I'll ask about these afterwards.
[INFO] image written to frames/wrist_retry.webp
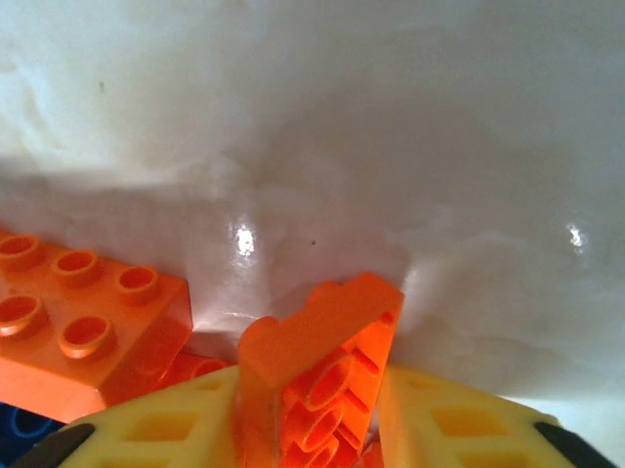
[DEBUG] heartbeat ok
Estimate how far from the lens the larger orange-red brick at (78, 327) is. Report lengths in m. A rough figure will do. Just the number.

0.07

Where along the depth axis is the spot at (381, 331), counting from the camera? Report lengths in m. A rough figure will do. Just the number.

0.08

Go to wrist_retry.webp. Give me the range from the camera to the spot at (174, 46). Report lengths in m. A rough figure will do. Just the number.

0.06

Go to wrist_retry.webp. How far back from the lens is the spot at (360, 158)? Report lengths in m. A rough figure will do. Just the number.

0.07

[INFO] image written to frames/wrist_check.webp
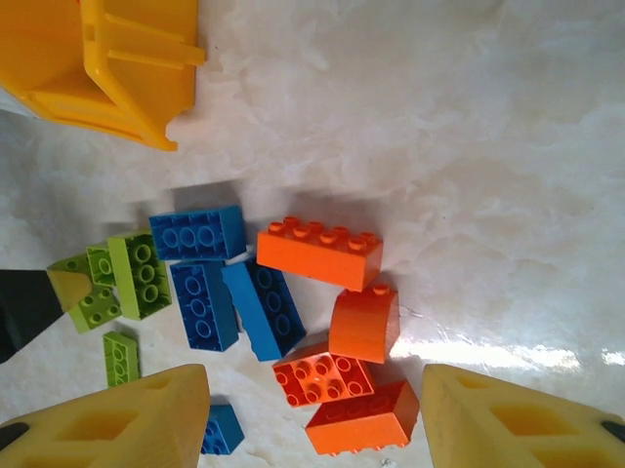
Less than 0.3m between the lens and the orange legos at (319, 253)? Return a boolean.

true

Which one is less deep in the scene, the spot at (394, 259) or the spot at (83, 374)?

spot at (394, 259)

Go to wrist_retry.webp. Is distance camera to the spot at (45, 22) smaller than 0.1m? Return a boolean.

true

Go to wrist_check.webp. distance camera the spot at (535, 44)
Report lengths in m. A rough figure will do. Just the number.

0.16

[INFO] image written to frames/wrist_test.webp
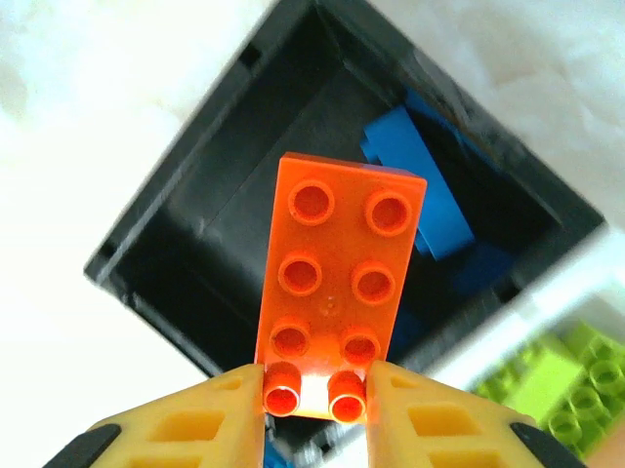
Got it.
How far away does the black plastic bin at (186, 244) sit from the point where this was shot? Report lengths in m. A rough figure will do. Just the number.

0.21

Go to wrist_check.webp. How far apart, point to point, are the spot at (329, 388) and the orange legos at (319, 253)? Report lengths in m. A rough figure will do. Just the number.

0.09

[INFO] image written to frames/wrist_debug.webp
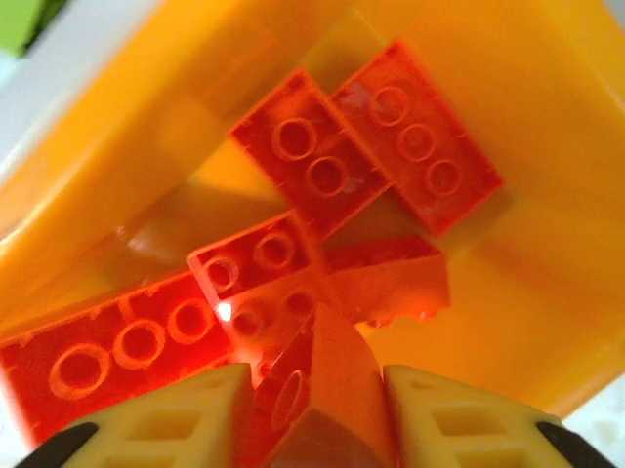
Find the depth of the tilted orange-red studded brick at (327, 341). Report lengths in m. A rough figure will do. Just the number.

0.09

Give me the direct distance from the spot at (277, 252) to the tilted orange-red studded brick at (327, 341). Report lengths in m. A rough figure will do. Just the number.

0.04

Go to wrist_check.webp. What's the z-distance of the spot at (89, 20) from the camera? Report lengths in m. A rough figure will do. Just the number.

0.17

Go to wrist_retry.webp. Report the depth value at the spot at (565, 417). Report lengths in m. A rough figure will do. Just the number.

0.09

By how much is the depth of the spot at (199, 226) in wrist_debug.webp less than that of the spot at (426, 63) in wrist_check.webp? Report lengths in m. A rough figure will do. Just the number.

0.03

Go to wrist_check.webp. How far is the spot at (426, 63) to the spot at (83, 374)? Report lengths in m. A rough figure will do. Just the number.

0.43

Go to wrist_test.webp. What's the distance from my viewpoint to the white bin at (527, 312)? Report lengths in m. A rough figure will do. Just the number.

0.20

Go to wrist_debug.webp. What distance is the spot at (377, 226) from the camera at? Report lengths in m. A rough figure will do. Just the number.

0.15

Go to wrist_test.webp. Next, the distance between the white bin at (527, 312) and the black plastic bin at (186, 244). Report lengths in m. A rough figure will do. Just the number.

0.18

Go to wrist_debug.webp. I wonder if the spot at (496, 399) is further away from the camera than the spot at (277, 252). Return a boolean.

false

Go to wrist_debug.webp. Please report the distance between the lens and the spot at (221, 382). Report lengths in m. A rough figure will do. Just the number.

0.08

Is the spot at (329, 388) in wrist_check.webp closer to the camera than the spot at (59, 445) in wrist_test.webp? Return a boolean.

true

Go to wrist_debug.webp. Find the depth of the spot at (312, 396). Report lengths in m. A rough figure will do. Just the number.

0.07

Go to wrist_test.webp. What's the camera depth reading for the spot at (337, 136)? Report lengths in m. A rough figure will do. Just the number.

0.20

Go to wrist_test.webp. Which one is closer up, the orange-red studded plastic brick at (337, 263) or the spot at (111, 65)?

orange-red studded plastic brick at (337, 263)

